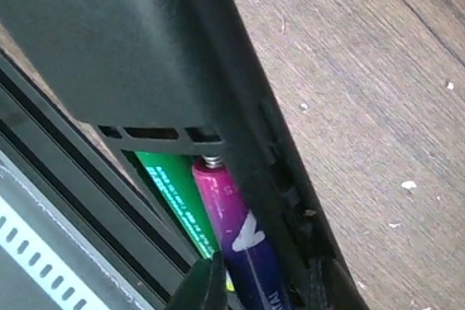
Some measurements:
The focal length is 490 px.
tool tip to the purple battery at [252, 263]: 14 mm.
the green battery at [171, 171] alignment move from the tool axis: 21 mm to the left; 26 mm up.
